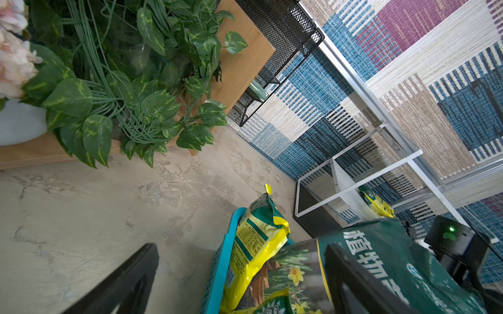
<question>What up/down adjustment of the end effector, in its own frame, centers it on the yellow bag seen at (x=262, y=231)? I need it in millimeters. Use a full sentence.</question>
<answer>The gripper's vertical error to the yellow bag seen at (x=262, y=231), expressed in its own frame, is 119 mm down.</answer>
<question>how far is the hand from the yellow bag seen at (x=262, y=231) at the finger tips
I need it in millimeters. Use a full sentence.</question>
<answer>The gap between the jaw tips and the yellow bag seen at (x=262, y=231) is about 167 mm.</answer>
